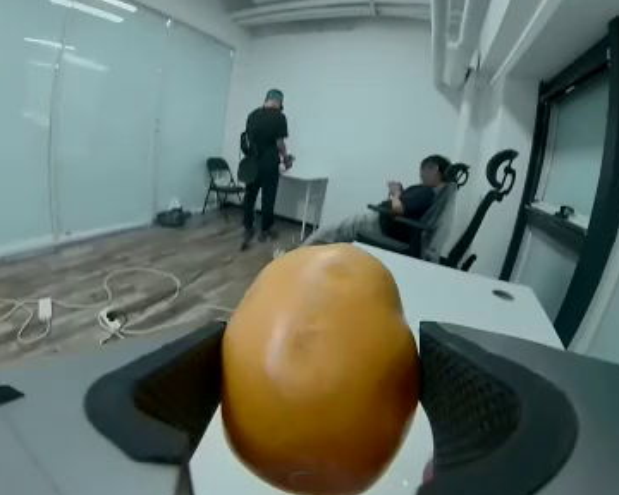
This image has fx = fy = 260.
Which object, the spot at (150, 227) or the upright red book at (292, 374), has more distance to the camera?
can't see any upright red book
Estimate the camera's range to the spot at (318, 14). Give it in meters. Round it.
2.3
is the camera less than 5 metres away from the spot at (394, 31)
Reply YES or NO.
YES
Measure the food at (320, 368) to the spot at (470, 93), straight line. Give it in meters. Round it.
2.7
